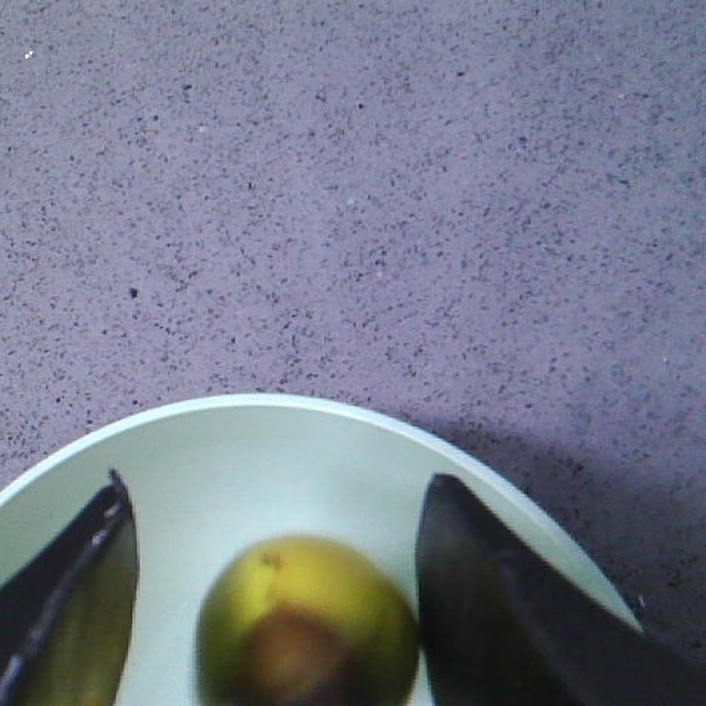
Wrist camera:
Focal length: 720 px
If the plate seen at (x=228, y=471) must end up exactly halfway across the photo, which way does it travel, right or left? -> right
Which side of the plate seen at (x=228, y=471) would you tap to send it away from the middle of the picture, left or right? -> right
